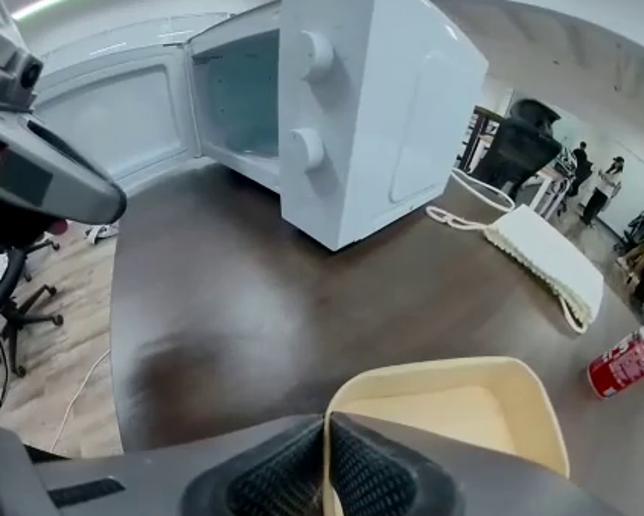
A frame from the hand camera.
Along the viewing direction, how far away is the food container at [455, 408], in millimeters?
131 millimeters
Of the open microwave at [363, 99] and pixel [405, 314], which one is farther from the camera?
pixel [405, 314]
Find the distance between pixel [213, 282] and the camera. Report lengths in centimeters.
22.1 centimeters
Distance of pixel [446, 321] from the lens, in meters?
0.205 meters
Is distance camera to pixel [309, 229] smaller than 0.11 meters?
nope
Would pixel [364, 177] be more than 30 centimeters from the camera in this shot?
nope
